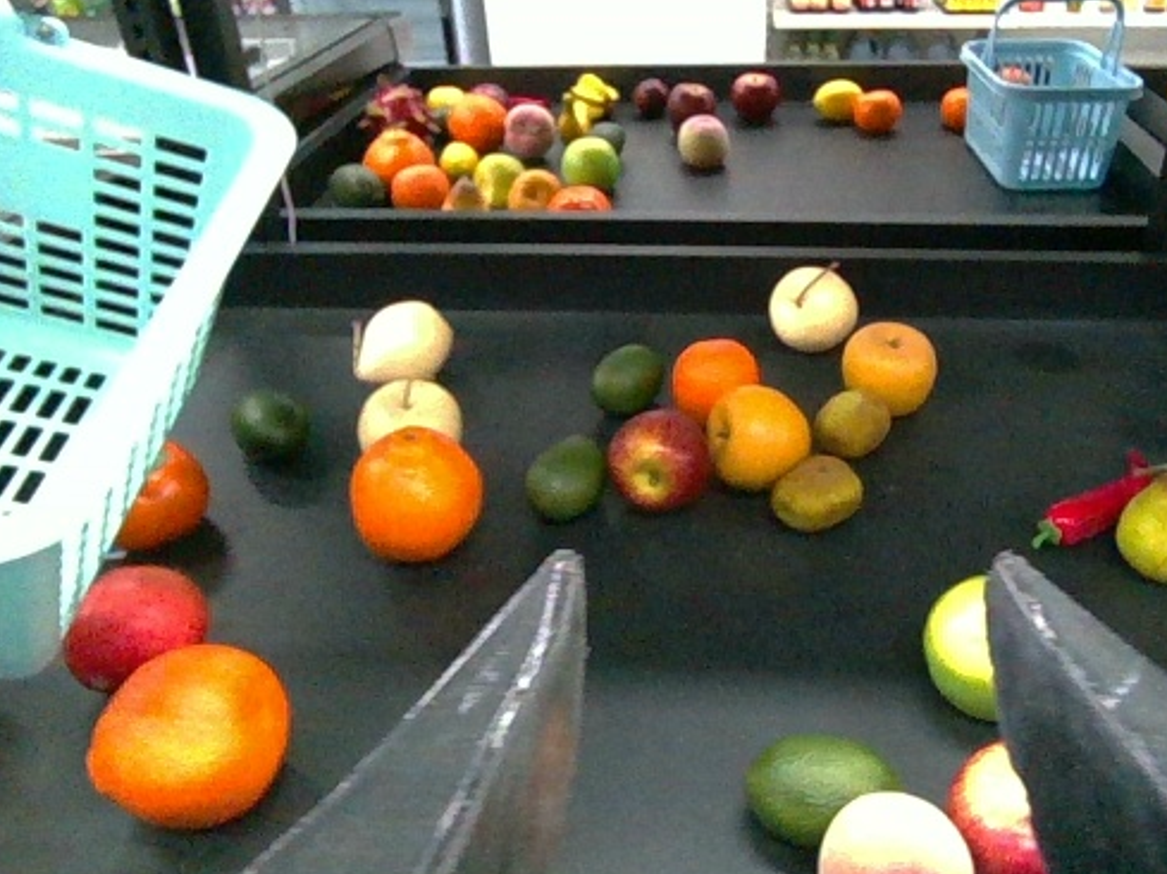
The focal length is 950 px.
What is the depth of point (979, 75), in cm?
142.2
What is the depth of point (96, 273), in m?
0.545
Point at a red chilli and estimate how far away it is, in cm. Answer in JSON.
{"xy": [1077, 519], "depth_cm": 71.3}
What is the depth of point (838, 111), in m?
1.660
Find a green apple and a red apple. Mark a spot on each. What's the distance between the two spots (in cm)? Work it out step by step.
Green apple: pixel (955, 645), depth ≈ 57.1 cm
Red apple: pixel (659, 450), depth ≈ 72.8 cm
Offset across the image ≈ 21.3 cm
Depth offset = 72.8 - 57.1 = 15.7 cm
Total distance = √(offset across the image² + depth offset²) = √(21.3² + 15.7²) = 26.5 cm
